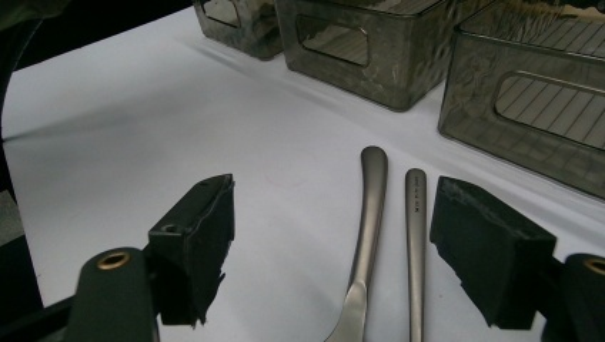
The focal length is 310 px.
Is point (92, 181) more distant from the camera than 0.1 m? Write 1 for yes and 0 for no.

1

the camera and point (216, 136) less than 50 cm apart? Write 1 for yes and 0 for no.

1

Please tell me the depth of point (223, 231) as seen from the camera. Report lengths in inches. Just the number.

3.4

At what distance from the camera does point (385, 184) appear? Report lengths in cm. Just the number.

20.2

